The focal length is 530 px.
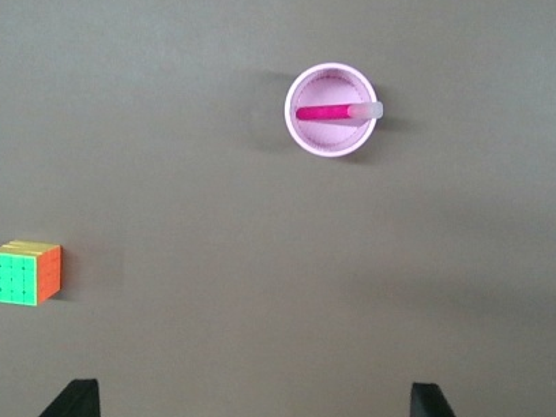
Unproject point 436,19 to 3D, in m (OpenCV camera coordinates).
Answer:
(0.177, -0.210, 0.584)

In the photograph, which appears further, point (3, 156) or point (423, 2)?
point (3, 156)

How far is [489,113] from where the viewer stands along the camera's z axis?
597 millimetres

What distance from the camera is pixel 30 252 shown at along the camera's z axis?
625 millimetres

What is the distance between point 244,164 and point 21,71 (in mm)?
289

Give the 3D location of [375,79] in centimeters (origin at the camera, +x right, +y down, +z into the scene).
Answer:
(11.1, -14.7, 60.1)

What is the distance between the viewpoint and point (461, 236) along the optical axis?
0.624m

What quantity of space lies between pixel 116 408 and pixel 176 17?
1.655 feet

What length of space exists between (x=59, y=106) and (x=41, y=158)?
68 mm

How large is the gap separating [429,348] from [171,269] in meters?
0.338

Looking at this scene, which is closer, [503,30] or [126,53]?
[503,30]

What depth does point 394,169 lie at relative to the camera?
617 millimetres

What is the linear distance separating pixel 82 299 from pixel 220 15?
1.281ft

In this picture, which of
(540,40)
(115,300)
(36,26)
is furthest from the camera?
(115,300)

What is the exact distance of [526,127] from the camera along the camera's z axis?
596 mm

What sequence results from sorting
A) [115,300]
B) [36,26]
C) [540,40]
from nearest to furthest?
[540,40]
[36,26]
[115,300]

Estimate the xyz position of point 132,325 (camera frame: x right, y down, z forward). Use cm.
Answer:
(-18.6, 15.0, 68.0)

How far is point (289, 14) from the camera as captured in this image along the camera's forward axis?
23.49 inches

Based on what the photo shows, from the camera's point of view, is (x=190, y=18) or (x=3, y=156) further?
(x=3, y=156)

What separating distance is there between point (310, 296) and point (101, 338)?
0.910 feet

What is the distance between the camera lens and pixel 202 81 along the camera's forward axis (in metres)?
0.618

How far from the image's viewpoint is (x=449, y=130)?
1.981 feet

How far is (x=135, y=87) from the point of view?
2.054 ft
